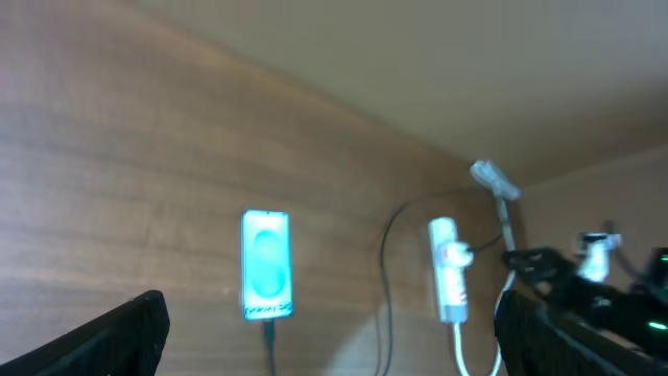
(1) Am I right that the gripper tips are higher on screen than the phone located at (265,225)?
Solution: No.
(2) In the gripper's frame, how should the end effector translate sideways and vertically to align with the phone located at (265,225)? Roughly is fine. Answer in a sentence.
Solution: The sideways and vertical offset from the gripper's axis to the phone located at (265,225) is 4 inches to the left and 7 inches down.
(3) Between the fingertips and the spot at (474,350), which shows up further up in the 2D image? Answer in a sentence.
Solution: In the 2D image, the fingertips appear further up.
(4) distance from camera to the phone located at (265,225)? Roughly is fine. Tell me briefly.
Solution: Depth: 19 inches.
